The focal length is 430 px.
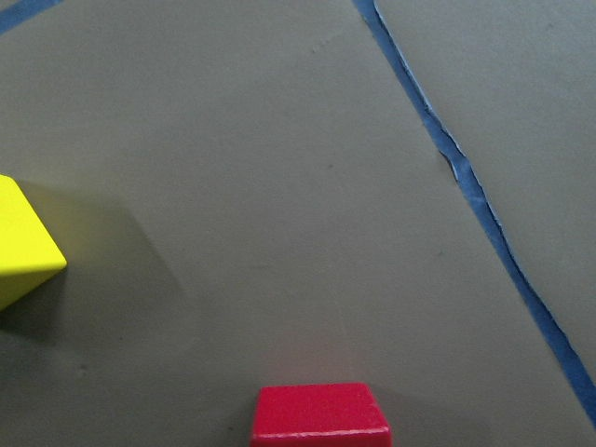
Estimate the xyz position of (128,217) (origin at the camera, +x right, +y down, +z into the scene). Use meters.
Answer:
(-0.077, -0.004, 0.197)

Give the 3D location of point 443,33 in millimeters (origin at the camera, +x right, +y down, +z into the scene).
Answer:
(68, -90, 204)

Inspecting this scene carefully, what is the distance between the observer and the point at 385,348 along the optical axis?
0.649 feet

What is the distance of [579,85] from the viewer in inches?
8.03

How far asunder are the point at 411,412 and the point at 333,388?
0.039 metres

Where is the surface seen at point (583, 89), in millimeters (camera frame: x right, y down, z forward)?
(135, -64, 204)

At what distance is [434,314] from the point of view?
0.199 metres

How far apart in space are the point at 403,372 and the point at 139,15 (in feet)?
0.672

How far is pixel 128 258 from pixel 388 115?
13.7cm

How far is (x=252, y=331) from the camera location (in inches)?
7.75

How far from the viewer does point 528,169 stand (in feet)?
0.663

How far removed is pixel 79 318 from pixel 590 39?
0.272m

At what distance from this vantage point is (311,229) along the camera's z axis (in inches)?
7.84

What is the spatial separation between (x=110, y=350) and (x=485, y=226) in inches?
7.11

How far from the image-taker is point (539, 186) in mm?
202

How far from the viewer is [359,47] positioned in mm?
202

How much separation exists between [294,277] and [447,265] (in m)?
0.071

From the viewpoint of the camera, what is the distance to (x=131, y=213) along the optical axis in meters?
0.197
